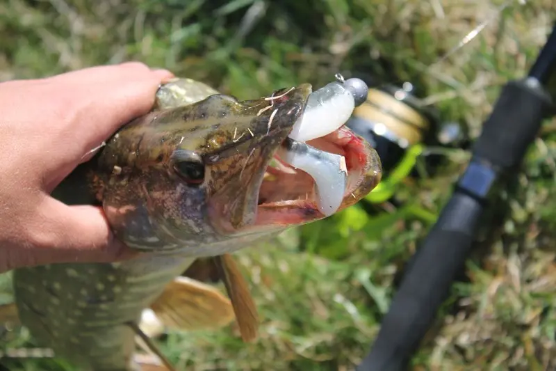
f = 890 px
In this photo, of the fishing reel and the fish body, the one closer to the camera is the fish body.
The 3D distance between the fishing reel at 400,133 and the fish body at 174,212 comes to 217 mm.
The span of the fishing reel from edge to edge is 59 mm.
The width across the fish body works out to 65 mm.
